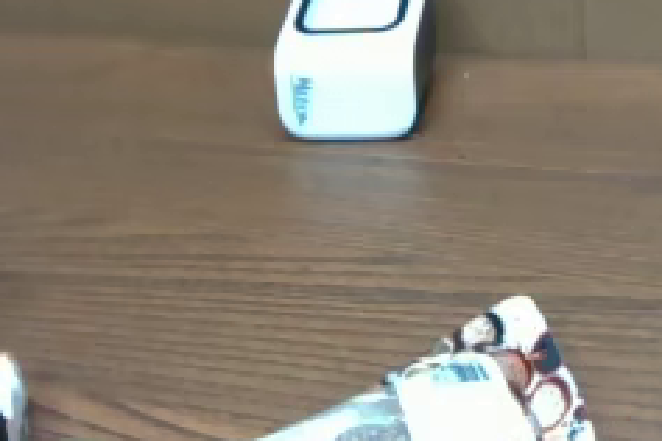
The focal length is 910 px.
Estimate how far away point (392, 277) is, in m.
0.43
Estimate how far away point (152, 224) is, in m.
0.50
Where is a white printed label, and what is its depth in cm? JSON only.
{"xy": [462, 408], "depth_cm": 30.9}
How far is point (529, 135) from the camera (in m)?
0.55
